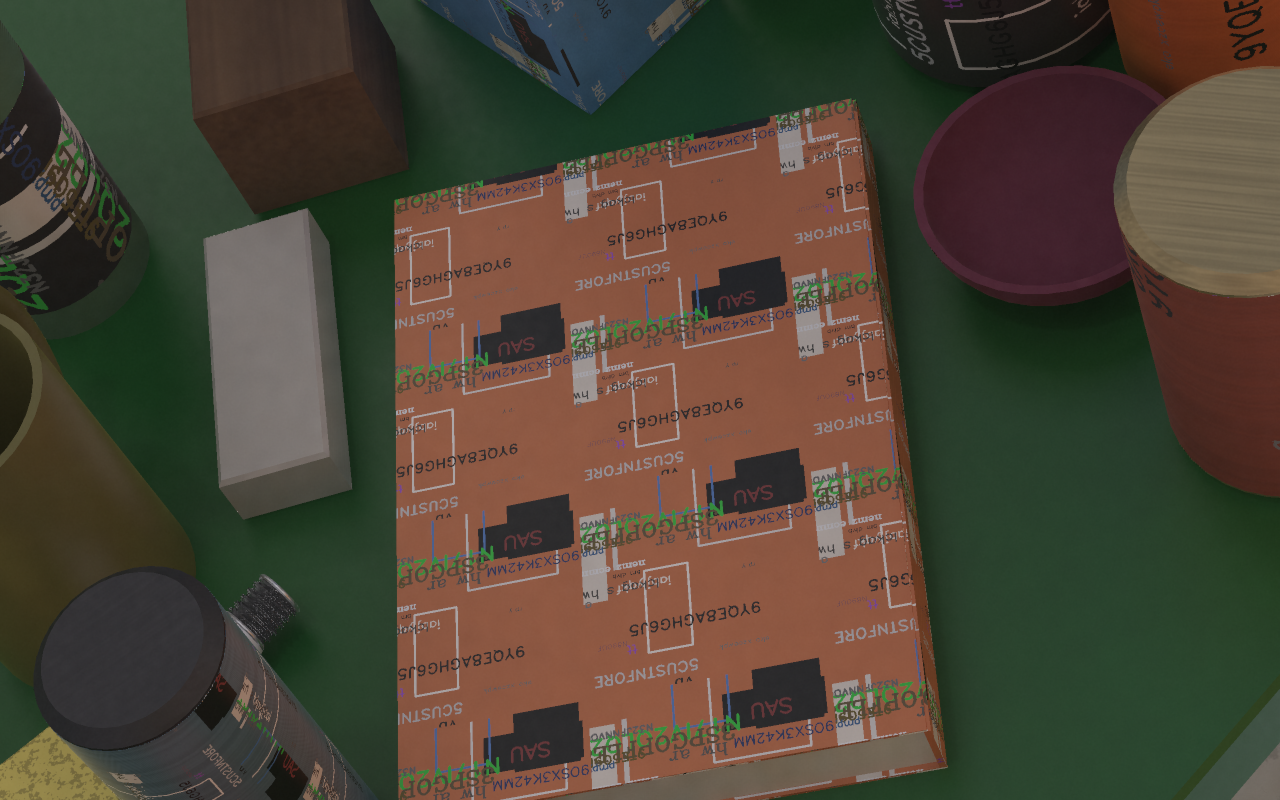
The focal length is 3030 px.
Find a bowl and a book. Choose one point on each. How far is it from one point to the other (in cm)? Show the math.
Bowl: pixel (1033, 184), depth ≈ 93.8 cm
Book: pixel (658, 478), depth ≈ 89.3 cm
Difference in the image plane ≈ 14.7 cm
Depth difference = 93.8 − 89.3 = 4.5 cm
Total distance = √(difference in the image plane² + depth difference²) = √(14.7² + 4.5²) = 15.4 cm
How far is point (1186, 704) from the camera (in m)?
0.833
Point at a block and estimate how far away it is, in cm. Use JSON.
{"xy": [295, 95], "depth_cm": 98.0}
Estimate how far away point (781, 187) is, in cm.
93.9
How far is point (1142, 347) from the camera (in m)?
0.899
